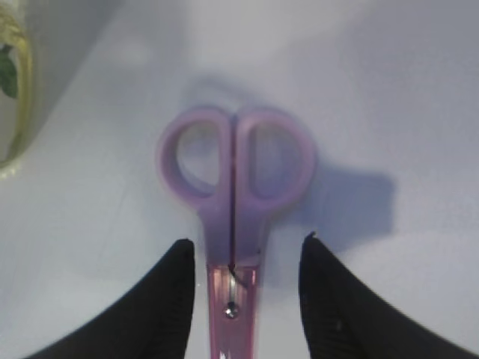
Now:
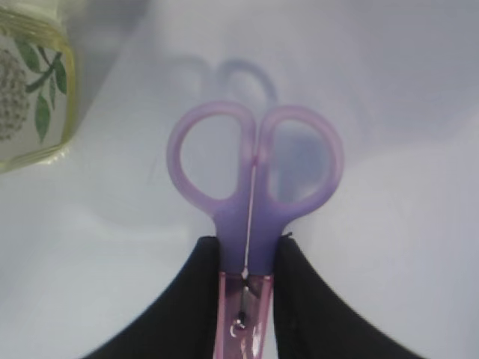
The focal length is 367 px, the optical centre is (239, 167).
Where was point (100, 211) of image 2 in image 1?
[56, 243]
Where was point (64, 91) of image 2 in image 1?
[13, 95]
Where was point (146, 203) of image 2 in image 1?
[113, 238]
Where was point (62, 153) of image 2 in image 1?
[12, 170]
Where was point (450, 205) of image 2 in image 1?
out of view
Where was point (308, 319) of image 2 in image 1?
on the gripper
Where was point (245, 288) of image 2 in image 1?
moved
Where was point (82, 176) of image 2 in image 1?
[36, 199]
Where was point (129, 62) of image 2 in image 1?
[101, 63]
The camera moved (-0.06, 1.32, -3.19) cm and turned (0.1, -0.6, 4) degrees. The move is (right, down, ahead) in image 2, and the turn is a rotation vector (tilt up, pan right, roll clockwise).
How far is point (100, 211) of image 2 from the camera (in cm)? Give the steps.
In image 1: (56, 243)
Lens distortion: small
Without the rotation = (56, 243) rotated by (-0.1, 0.6, -4) degrees = (66, 256)
Shift in y = 256 - 211 = 45 px
Pixels from centre = 256 - 167 = 89 px
Depth = (focal length * move down - pixels from centre * move ahead) / shift = (367 * 1.32 - 89 * (-3.19)) / 45 = (484.44 - (-283.91)) / 45 = 768.35 / 45 = 17.1 cm
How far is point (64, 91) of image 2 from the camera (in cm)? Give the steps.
In image 1: (13, 95)
Lens distortion: small
Without the rotation = (13, 95) rotated by (-0.1, 0.6, -4) degrees = (14, 112)
Shift in x = 14 - 64 = -50 px
Pixels from centre = 14 - 239 = -225 px
Depth = (focal length * move right - pixels from centre * move ahead) / shift = (367 * (-0.06) - (-225) * (-3.19)) / (-50) = (-22.02 - 717.75) / (-50) = -739.77 / (-50) = 14.8 cm
